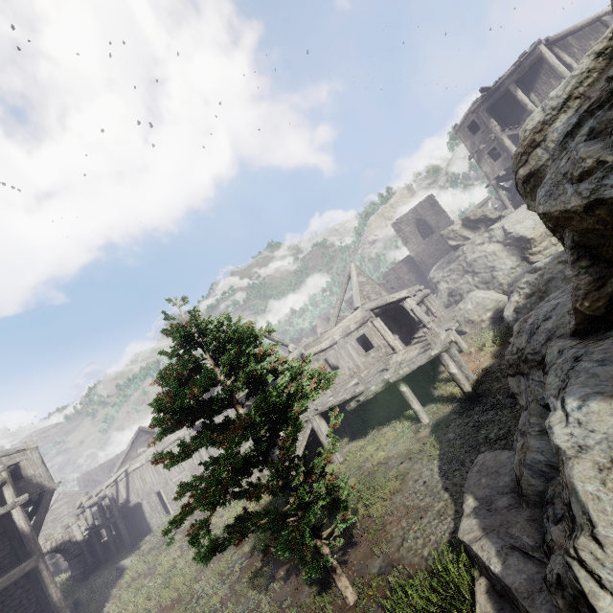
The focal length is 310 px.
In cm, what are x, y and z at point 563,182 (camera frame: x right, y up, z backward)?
(325, 157, -387)

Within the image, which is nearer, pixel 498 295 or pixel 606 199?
pixel 606 199

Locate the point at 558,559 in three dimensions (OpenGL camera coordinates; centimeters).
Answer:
(282, -283, -342)

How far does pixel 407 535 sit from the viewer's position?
7.82 metres

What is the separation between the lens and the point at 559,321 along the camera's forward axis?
6273mm

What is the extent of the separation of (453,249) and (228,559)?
25.9 metres

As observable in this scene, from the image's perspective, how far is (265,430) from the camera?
26.6ft

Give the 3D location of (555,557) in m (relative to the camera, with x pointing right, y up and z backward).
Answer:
(2.85, -2.89, -3.52)

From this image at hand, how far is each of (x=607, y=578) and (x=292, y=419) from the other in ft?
14.3

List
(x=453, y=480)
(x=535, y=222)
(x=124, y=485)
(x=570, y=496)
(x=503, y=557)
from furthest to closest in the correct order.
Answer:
(x=124, y=485) > (x=535, y=222) > (x=453, y=480) > (x=503, y=557) > (x=570, y=496)

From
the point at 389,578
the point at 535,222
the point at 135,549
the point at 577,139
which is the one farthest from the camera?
the point at 135,549

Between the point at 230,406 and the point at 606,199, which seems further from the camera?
the point at 230,406

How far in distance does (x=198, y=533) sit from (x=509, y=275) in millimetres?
22111

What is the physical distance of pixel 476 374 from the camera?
1439cm

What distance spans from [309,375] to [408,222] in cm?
3590

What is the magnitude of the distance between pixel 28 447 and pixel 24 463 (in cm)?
82

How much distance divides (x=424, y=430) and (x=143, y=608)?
47.4 feet

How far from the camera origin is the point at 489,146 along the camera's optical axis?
2442 centimetres

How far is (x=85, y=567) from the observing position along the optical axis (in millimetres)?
26656

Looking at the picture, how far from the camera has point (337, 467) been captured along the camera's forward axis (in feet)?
47.1

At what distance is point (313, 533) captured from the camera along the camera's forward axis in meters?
7.15

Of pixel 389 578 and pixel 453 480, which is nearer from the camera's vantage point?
pixel 389 578

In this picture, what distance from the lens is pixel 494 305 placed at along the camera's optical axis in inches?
792
